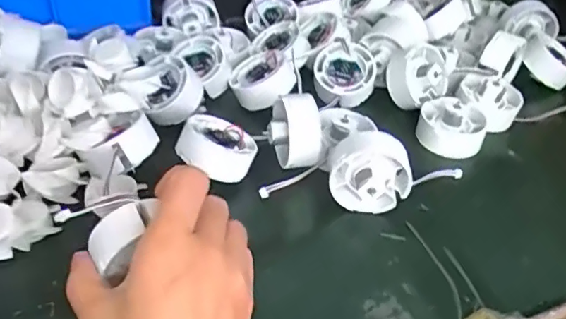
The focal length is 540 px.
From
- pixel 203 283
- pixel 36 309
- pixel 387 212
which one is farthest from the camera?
pixel 387 212

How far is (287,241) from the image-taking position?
36.9 cm

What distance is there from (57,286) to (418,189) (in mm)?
250

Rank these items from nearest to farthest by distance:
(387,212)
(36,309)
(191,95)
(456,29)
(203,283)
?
(203,283)
(36,309)
(387,212)
(191,95)
(456,29)

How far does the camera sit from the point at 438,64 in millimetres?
470

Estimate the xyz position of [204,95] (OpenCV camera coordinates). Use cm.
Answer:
(-6.8, -5.5, 46.4)

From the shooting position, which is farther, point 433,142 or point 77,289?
point 433,142

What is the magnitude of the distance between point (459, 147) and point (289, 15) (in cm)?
23.1

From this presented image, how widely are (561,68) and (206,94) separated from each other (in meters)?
0.344

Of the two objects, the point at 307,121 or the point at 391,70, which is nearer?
the point at 307,121

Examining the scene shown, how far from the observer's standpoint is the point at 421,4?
590 mm

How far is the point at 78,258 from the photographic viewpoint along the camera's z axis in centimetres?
29.4

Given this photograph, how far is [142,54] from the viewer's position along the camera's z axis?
45.1cm

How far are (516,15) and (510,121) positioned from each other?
0.156m

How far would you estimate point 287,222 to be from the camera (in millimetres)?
377

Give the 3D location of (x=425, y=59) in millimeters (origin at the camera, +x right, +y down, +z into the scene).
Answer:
(126, -88, 472)

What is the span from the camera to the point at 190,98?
43.5 centimetres

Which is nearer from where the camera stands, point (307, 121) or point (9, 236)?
point (9, 236)

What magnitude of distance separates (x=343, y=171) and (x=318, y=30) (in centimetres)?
21.4

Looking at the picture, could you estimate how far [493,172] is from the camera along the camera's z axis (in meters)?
0.426

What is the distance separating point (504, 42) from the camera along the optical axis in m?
0.504

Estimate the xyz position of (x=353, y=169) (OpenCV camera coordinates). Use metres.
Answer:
(0.048, 0.006, 0.363)

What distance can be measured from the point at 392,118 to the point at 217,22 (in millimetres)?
210
